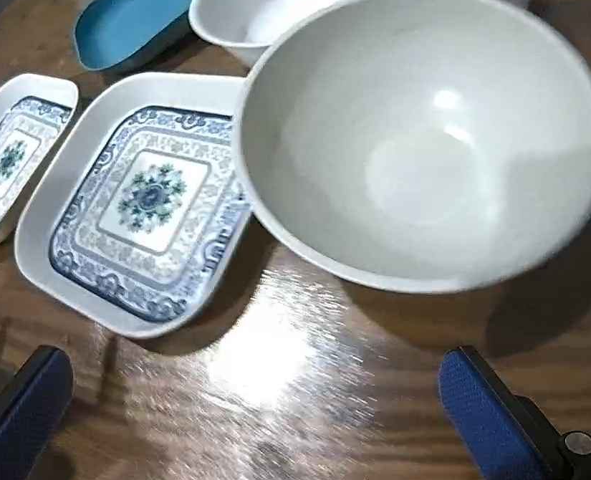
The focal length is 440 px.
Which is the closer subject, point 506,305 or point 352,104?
point 506,305

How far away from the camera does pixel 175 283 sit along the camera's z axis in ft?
0.68

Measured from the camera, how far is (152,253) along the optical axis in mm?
218

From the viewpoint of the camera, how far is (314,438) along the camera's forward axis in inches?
6.44

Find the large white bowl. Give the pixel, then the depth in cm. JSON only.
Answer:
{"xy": [425, 139], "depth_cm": 19.8}

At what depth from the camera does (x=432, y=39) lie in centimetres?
18.3

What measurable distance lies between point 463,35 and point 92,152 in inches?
9.01

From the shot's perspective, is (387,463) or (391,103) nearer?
(387,463)

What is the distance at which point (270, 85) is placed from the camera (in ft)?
0.59

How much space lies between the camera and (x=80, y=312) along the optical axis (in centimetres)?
21.7

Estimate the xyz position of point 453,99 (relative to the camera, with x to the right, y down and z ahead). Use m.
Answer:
(0.076, -0.065, 0.192)

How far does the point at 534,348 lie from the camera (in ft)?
0.51

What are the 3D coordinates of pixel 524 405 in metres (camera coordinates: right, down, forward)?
(0.050, 0.036, 0.082)

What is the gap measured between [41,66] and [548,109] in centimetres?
41.4

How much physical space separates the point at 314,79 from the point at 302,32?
22mm

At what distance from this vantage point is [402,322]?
0.17 metres

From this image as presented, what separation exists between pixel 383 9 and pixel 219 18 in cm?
11.3

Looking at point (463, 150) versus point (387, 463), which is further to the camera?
point (463, 150)
